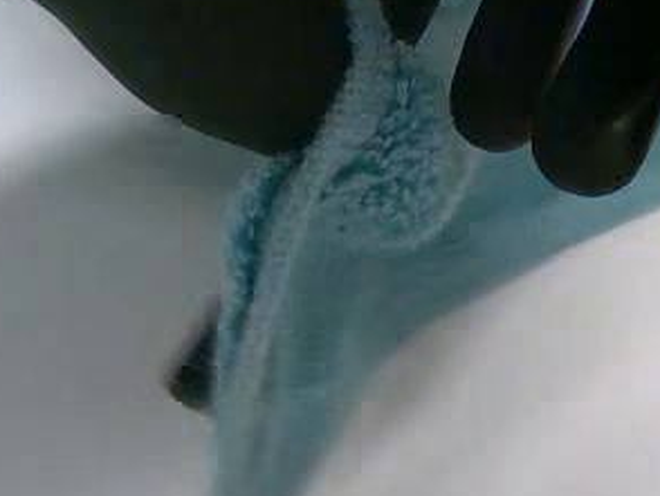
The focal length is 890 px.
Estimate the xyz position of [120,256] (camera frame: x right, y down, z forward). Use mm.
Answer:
(-47, 2, 210)

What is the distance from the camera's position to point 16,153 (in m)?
0.20

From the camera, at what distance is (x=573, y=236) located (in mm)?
265

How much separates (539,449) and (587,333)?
3.9 cm

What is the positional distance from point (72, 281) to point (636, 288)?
0.17 meters

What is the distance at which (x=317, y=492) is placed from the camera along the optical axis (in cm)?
22.0

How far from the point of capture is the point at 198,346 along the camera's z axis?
0.698 ft

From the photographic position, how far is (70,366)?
203 mm

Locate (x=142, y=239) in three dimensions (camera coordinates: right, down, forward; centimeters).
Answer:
(-4.2, -0.2, 21.3)

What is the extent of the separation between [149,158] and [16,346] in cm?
5.1

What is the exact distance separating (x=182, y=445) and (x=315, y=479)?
3.3cm

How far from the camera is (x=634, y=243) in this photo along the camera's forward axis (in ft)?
0.91

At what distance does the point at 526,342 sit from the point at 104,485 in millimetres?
120

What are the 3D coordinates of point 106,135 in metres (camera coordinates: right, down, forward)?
(-0.051, -0.026, 0.212)

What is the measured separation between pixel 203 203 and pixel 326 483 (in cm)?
7.5

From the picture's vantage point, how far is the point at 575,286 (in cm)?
26.5

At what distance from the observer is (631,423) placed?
266 millimetres

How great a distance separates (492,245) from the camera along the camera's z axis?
250mm
